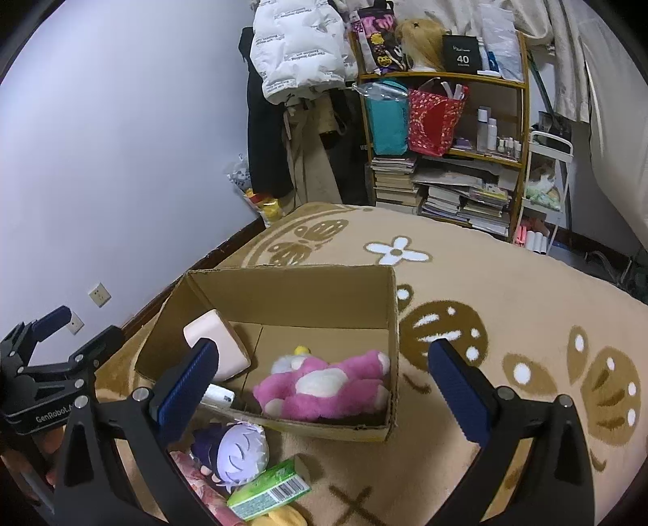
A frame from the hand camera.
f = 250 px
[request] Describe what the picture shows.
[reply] Dark gripper arms reach over a bed where an open cardboard box holds a pink and white plush toy and other items, with more toys and a green pack beside it and hanging coats and cluttered shelves behind.
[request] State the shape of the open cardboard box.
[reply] The cardboard box is rectangular.
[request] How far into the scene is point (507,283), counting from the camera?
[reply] 31.5 centimetres
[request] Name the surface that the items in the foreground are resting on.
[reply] A beige patterned bedspread
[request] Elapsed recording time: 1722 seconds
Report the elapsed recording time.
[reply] 1722 seconds
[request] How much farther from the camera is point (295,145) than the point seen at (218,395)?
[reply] 80.7 centimetres
